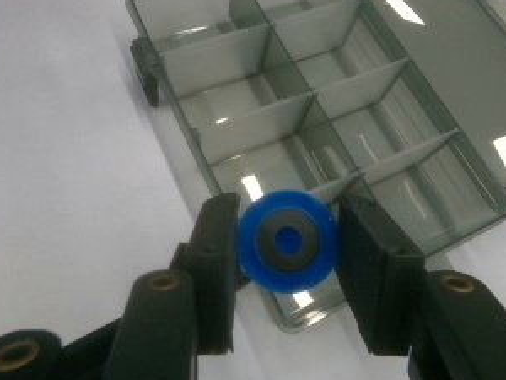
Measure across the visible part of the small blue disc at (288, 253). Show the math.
Real span ≈ 2.4 cm
Edge pixels: (288, 191), (288, 293)
Span in pixels = 293 − 191 = 102 px
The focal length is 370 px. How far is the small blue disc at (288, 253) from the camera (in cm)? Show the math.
Distance = focal length × real span / span in pixels = 370 × 2.4 / 102 = 8.7 cm
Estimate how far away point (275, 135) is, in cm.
21.4
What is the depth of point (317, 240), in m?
0.087
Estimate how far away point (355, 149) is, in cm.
22.6
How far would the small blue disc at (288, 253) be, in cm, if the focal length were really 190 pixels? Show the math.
Distance = focal length × real span / span in pixels = 190 × 2.4 / 102 = 4.5 cm
